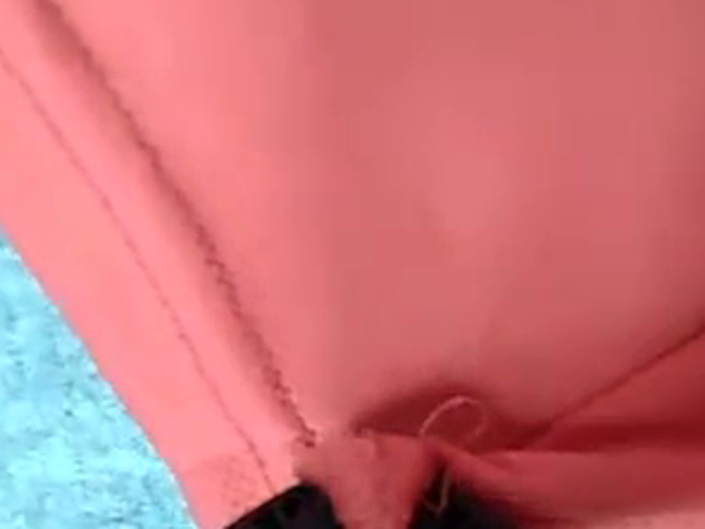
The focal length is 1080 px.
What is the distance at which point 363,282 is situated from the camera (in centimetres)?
12.3

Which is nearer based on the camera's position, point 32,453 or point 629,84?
point 629,84

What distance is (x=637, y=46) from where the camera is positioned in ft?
0.363

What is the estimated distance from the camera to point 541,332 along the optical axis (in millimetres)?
125

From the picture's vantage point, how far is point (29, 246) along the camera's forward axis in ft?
0.411

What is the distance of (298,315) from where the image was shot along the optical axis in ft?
0.408

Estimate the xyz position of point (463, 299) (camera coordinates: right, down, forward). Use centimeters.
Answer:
(1.3, 0.4, 12.3)

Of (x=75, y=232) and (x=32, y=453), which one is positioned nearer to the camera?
(x=75, y=232)

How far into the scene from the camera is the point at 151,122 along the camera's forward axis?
0.379ft

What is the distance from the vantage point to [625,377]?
0.128 meters

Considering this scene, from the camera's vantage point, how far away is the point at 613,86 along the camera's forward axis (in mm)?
112

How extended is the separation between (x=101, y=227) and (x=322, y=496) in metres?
0.038

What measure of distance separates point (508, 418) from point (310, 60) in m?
0.049

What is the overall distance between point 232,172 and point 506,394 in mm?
42

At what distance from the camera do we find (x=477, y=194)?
11.8 cm

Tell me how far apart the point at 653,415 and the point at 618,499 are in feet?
0.036

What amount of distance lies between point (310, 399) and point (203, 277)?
0.77 inches

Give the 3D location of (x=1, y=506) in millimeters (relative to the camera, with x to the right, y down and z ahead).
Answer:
(-48, 33, 151)

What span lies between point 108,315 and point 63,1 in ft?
0.119

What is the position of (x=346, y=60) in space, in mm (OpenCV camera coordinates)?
(-1, -21, 111)

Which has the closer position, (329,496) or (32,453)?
(329,496)
